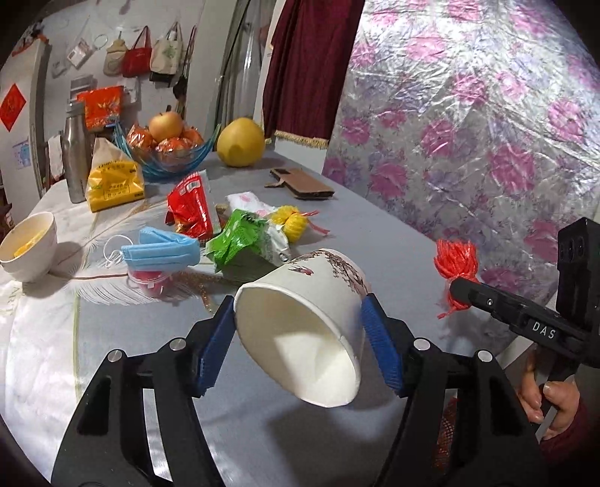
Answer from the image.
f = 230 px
Where in the image can you see the table? Answer: (374, 232)
